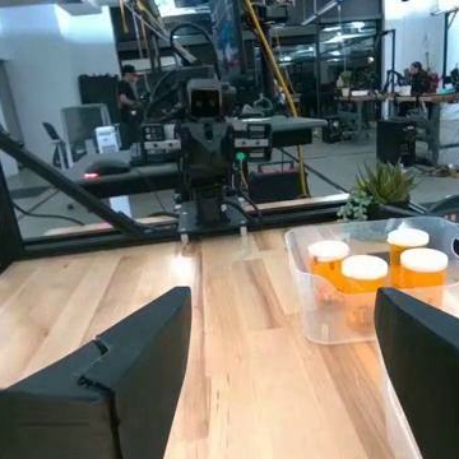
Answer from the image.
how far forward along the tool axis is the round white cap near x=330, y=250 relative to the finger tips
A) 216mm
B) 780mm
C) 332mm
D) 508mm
C
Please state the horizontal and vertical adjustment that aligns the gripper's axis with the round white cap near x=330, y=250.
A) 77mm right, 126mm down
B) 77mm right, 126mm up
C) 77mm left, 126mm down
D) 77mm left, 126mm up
A
